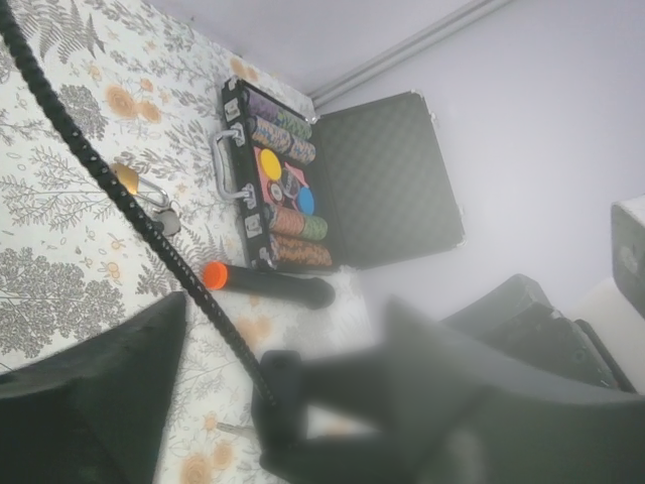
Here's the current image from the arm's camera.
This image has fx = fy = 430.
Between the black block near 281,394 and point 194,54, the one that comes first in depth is the black block near 281,394.
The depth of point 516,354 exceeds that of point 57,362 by 102 millimeters.
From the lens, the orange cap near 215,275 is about 499 millimeters away.
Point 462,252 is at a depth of 813 millimeters.
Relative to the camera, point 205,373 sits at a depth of 467 millimeters.
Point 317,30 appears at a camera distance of 755 millimeters.
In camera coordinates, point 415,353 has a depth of 112 millimeters.
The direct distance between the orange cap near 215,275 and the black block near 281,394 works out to 350 millimeters.
